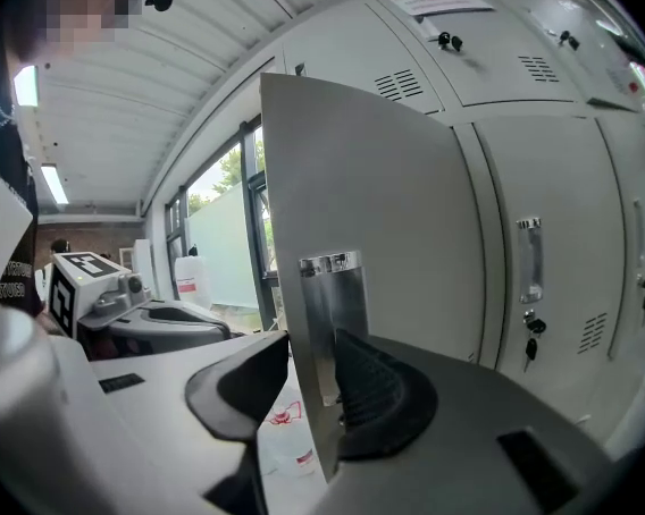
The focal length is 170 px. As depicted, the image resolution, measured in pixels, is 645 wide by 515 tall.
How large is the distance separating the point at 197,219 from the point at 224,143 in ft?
3.605

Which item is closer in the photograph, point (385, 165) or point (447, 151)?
point (385, 165)

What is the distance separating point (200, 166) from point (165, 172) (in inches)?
25.35

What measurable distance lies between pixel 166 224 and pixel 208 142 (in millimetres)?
2180

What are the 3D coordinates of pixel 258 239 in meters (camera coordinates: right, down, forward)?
(-0.532, -0.144, 1.355)

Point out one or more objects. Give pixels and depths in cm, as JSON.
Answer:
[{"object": "door", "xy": [401, 230], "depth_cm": 12.0}]

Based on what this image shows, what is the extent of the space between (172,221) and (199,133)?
2.180 metres

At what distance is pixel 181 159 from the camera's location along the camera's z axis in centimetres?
149.8

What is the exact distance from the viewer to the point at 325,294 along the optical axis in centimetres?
10.4

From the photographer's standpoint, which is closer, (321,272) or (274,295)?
(321,272)

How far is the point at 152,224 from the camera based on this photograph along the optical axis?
2.291 meters

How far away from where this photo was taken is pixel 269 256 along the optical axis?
1418 mm

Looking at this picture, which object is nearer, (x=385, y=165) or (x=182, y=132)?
(x=385, y=165)

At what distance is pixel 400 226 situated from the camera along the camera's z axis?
12.0 centimetres

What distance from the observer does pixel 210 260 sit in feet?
6.207

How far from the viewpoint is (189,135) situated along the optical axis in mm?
1289

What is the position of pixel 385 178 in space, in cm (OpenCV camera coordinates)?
(4.7, -5.8, 11.6)

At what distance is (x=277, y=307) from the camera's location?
4.728 feet
